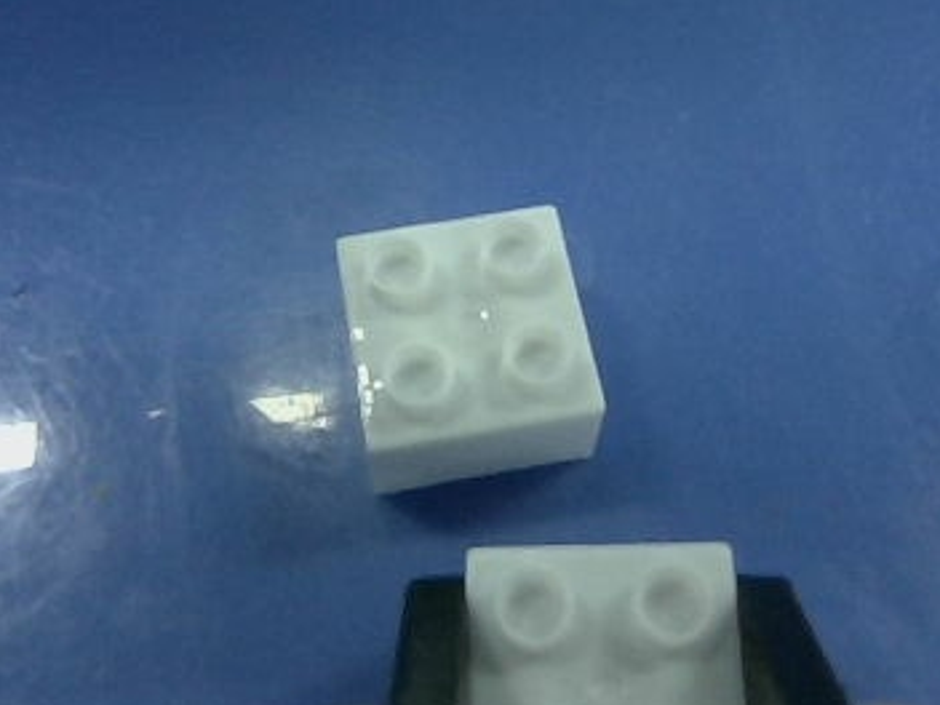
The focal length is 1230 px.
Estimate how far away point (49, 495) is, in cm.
17.3
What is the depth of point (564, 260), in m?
0.17
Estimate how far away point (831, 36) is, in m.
0.22
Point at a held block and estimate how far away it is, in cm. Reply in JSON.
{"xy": [607, 687], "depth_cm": 13.9}
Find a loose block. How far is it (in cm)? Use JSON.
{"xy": [471, 345], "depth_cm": 16.5}
